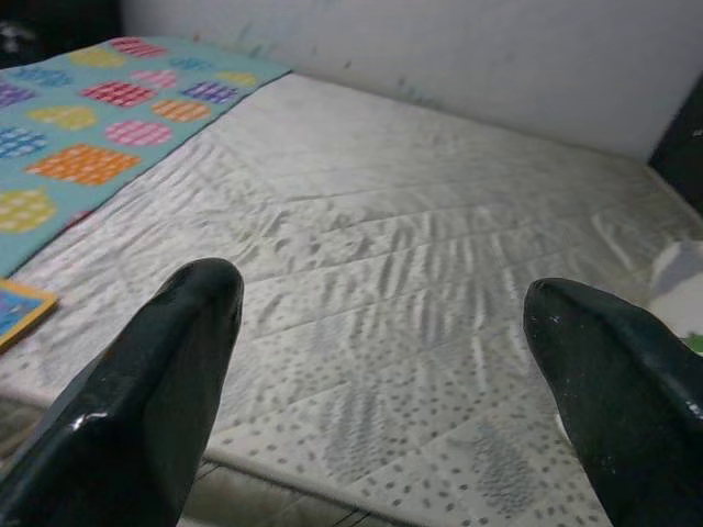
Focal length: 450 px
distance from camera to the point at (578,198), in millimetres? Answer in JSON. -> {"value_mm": 1089}
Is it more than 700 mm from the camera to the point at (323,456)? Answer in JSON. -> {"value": false}
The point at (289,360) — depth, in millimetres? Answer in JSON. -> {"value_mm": 504}
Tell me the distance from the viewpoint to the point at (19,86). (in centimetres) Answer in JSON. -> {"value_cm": 94.7}
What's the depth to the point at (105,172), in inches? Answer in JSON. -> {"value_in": 29.6}
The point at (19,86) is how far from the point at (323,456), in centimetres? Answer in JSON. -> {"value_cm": 103.3}
